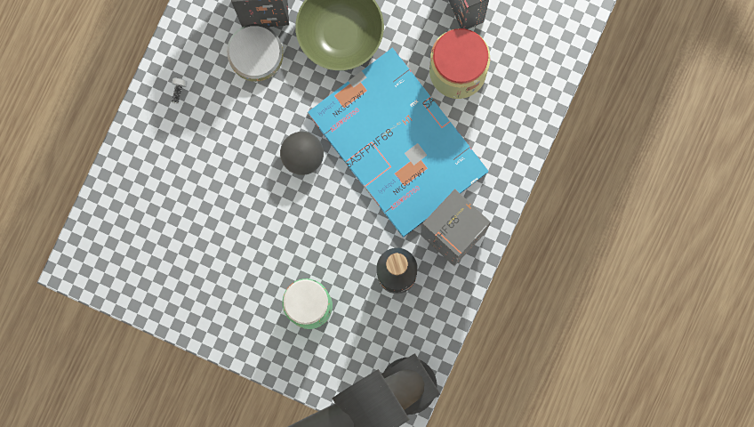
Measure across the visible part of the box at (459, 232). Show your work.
Physical size: about 7.4 cm
Endpoints: (435, 210), (473, 245)
Size in the image = sqrt((473 - 435)^2 + (245 - 210)^2) = 52 px
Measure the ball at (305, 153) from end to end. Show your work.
Physical size: about 6.4 cm
Endpoints: (280, 153), (323, 153)
Size in the image = 323 - 280 = 43 px
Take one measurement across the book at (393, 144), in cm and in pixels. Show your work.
Physical size: about 16.4 cm
Endpoints: (355, 174), (440, 109)
Size in the image = sqrt((440 - 355)^2 + (174 - 109)^2) = 107 px
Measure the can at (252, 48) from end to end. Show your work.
Physical size: about 8.8 cm
Endpoints: (242, 27), (267, 77)
Size in the image = sqrt((267 - 242)^2 + (77 - 27)^2) = 56 px
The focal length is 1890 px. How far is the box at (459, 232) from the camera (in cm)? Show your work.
Depth = focal length * physical size / size in the image = 1890 * 7.4 / 52 = 269.0 cm
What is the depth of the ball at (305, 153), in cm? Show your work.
Depth = focal length * physical size / size in the image = 1890 * 6.4 / 43 = 281.3 cm
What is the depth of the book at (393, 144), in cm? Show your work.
Depth = focal length * physical size / size in the image = 1890 * 16.4 / 107 = 289.7 cm
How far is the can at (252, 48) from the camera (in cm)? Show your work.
Depth = focal length * physical size / size in the image = 1890 * 8.8 / 56 = 297.0 cm
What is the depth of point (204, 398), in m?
3.60
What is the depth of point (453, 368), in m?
3.60
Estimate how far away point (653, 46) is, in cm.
365.8
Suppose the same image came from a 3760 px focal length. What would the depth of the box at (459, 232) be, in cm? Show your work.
Depth = focal length * physical size / size in the image = 3760 * 7.4 / 52 = 535.1 cm
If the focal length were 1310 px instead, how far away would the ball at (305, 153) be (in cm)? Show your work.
Depth = focal length * physical size / size in the image = 1310 * 6.4 / 43 = 195.0 cm
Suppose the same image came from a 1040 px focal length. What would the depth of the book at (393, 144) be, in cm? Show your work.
Depth = focal length * physical size / size in the image = 1040 * 16.4 / 107 = 159.4 cm
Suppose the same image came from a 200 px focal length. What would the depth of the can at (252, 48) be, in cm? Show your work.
Depth = focal length * physical size / size in the image = 200 * 8.8 / 56 = 31.4 cm
